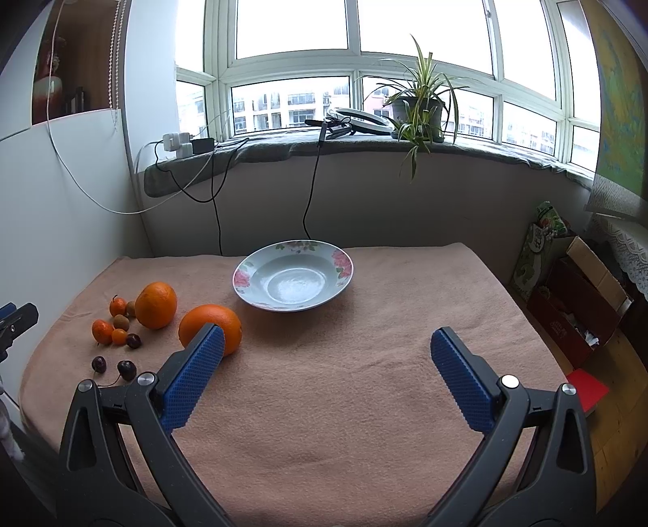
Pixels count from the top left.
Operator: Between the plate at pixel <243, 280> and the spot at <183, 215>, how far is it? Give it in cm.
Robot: 35.5 centimetres
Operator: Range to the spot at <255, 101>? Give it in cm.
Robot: 110.8 centimetres
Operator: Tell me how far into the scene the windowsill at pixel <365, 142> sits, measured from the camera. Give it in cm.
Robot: 50.5 centimetres
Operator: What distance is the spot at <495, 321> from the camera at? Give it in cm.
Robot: 27.5 centimetres
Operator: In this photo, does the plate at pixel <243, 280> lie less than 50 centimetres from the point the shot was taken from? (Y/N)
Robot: Y
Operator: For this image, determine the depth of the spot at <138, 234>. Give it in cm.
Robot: 56.6 centimetres
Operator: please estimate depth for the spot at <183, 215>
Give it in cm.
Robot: 56.7 centimetres
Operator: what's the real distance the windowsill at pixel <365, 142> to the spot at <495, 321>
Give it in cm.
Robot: 43.4 centimetres
